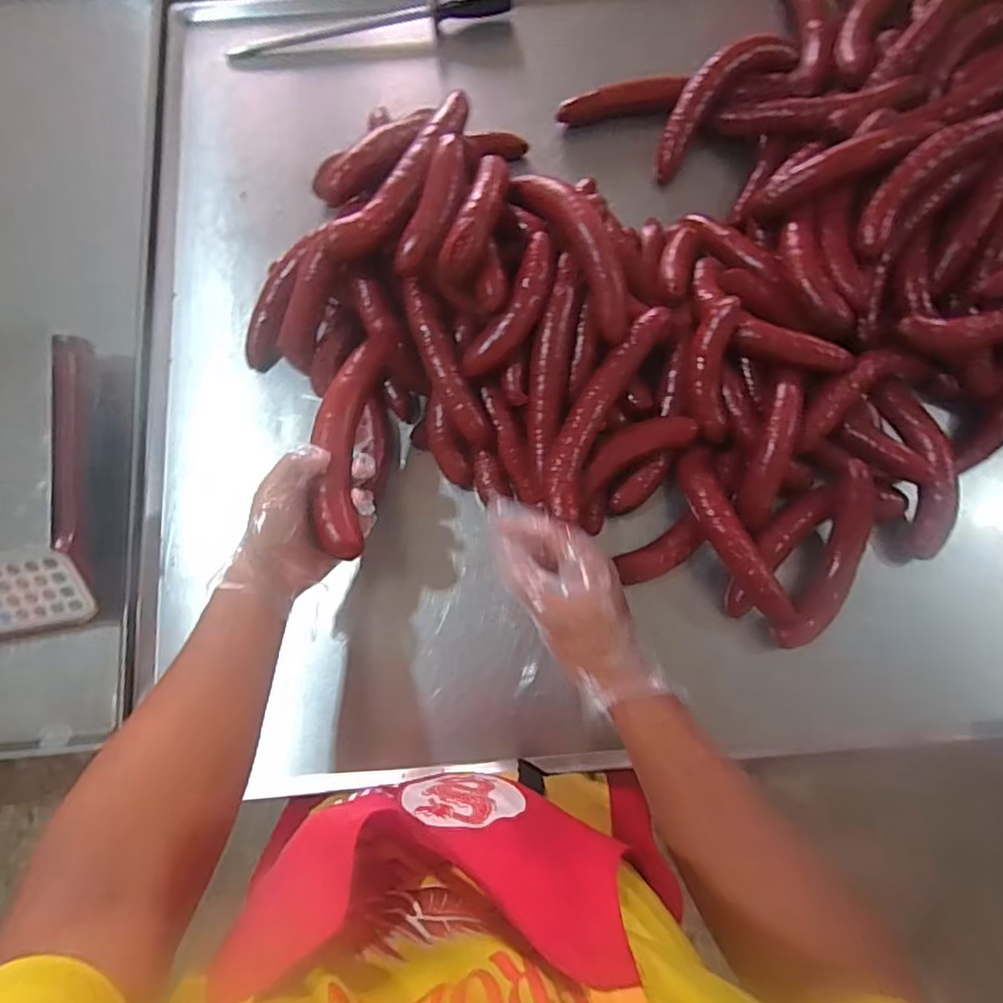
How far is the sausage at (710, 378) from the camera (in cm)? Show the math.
Edge pixels: (728, 296), (707, 439)
Actual span ≈ 16.2 cm
Span in pixels = √((728 - 707)² + (439 - 296)²) = 145 px
Focal length ≈ 580 px
Depth = focal length × actual span / span in pixels = 580 × 16.2 / 145 = 64.8 cm
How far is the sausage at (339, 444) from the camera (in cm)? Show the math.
Edge pixels: (369, 337), (339, 560)
Actual span ≈ 22.6 cm
Span in pixels = √((369 - 339)² + (560 - 337)²) = 225 px
Depth = focal length × actual span / span in pixels = 580 × 22.6 / 225 = 58.3 cm
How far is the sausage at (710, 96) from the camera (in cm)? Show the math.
Edge pixels: (655, 179), (796, 48)
Actual span ≈ 25.6 cm
Span in pixels = √((796 - 655)² + (179 - 48)²) = 192 px
Depth = focal length × actual span / span in pixels = 580 × 25.6 / 192 = 77.3 cm
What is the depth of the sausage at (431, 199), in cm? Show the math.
Edge pixels: (461, 136), (407, 277)
Actual span ≈ 15.7 cm
Span in pixels = √((461 - 407)² + (277 - 136)²) = 151 px
Depth = focal length × actual span / span in pixels = 580 × 15.7 / 151 = 60.3 cm
